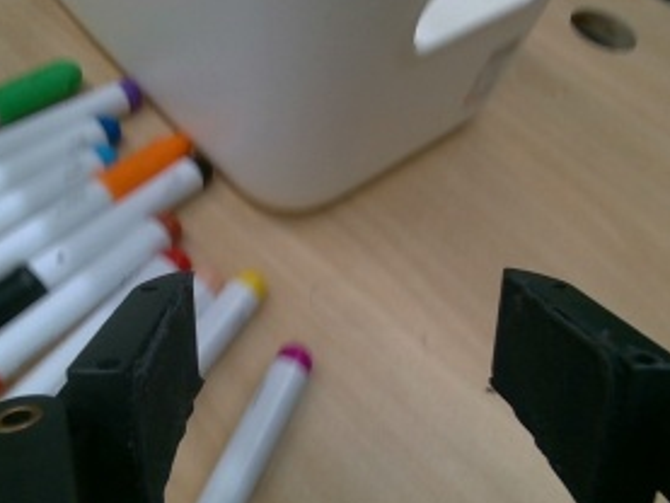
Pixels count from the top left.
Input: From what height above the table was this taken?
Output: ~7.7 inches.
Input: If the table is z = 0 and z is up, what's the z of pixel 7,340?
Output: ~0.6 inches.
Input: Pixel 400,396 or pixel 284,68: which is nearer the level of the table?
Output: Pixel 400,396.
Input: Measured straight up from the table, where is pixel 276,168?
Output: ~1.5 inches.
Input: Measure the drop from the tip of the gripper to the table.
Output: ~3.9 inches.
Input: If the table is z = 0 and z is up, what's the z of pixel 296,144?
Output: ~2.1 inches.
